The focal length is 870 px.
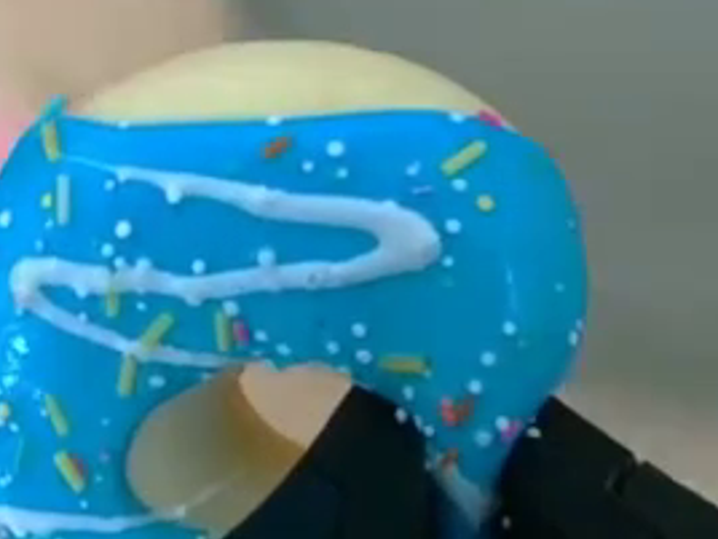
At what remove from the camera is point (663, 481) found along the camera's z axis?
0.231ft

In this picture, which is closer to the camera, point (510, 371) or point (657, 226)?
point (510, 371)

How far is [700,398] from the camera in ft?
0.549

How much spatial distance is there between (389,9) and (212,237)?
11.5cm

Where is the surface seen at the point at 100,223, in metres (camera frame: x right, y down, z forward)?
(-0.024, -0.004, 0.079)

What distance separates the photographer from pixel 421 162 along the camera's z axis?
0.075 m

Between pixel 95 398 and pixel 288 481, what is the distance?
2.5cm

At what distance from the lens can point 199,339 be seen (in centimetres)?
8.1

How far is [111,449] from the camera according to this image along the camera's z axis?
8.8 cm

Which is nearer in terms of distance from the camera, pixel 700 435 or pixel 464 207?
pixel 464 207

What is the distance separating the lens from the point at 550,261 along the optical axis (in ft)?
0.254

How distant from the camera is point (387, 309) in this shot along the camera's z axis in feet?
0.254

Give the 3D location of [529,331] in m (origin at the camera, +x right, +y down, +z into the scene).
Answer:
(0.015, 0.005, 0.076)

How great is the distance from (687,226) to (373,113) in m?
0.110

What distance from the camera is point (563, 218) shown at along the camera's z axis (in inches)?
3.13

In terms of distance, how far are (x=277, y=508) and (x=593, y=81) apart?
0.128m

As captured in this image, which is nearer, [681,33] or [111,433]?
[111,433]

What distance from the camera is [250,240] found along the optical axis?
7.7 centimetres

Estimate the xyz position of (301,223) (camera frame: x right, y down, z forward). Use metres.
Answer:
(-0.005, -0.004, 0.076)

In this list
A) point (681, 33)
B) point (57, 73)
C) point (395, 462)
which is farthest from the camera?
point (57, 73)

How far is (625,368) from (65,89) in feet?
0.486

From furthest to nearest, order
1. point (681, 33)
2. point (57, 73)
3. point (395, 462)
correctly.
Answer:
point (57, 73) > point (681, 33) > point (395, 462)

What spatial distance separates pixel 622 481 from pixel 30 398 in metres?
0.056
